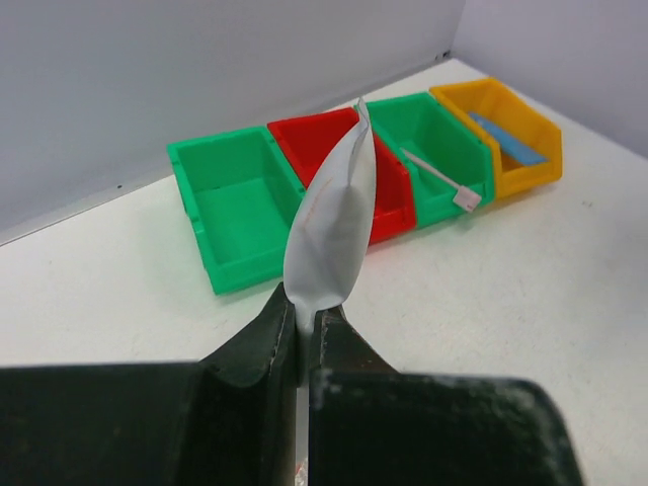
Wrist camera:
### What's the camera depth reading for the point at (153,80)?
A: 48 cm
B: 29 cm
A: 48 cm

### Is the gap between the camera and the point at (211,162) smaller than 20 cm?
A: No
B: Yes
A: No

### So how far away from us is the point at (107,44) in this picture?
A: 94 cm
B: 140 cm
C: 63 cm
D: 43 cm
D: 43 cm

### Find the distance between the point at (48,182) and the camera.
A: 48 cm
B: 83 cm
C: 144 cm
D: 251 cm
A: 48 cm

### For this image, determine the depth of the point at (380,285).
A: 45 cm
B: 88 cm
A: 45 cm

### Does the point at (317,360) lie beyond 4 cm of the camera?
A: Yes
B: No
A: Yes

### Can you measure the point at (317,360) to the point at (153,80)?
A: 13 cm
B: 7 cm
C: 51 cm
D: 26 cm
C: 51 cm

